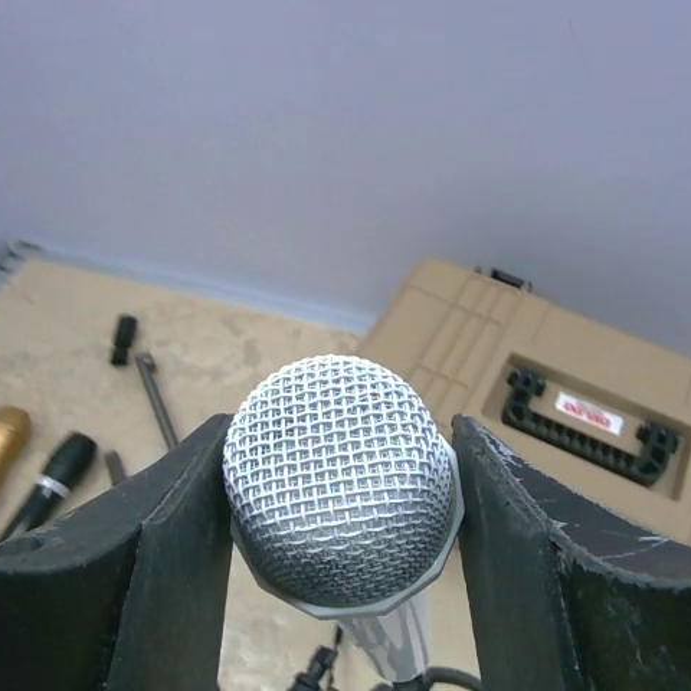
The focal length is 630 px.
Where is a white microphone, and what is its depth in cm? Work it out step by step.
Pixel: (339, 457)
Opposite edges: (312, 616), (371, 363)
Apparent size = sqrt((371 - 312)^2 + (616 - 363)^2) = 260 px
Physical size ≈ 4.9 cm
Depth = focal length * physical size / apparent size = 630 * 4.9 / 260 = 11.9 cm
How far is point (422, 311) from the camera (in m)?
0.607
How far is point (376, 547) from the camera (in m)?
0.110
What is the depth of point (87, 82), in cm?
72.2
